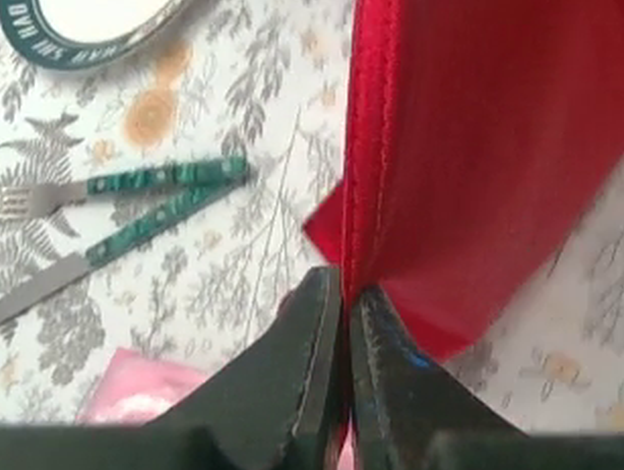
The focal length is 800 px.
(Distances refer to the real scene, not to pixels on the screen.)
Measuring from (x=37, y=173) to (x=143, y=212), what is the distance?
10.0 centimetres

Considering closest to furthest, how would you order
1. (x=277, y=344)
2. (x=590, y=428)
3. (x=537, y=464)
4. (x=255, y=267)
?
(x=537, y=464), (x=277, y=344), (x=590, y=428), (x=255, y=267)

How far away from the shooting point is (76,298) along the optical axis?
507 mm

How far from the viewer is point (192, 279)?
472 mm

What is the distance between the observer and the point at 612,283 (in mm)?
367

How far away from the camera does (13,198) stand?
0.554 m

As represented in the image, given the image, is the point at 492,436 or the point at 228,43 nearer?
the point at 492,436

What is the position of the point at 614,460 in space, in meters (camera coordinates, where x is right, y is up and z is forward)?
(0.012, -0.009, 0.032)

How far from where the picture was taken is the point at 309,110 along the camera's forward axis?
1.526 feet

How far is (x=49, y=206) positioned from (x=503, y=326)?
31.1 centimetres

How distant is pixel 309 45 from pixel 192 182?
4.24 inches

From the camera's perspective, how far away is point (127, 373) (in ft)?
1.481

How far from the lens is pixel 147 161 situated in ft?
1.671

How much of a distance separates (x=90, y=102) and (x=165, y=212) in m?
0.116

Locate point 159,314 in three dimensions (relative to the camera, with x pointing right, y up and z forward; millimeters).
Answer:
(-89, -46, 476)

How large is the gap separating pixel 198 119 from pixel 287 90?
6.3 centimetres

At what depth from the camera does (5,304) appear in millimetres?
530

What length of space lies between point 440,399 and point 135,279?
422 mm

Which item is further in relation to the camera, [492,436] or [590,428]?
[590,428]

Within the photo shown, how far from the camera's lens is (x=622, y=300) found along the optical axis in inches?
14.32

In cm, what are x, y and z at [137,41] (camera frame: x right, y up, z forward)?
(-11.3, 12.6, 51.8)

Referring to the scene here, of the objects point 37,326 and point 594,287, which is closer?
point 594,287

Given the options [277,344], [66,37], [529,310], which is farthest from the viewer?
[66,37]
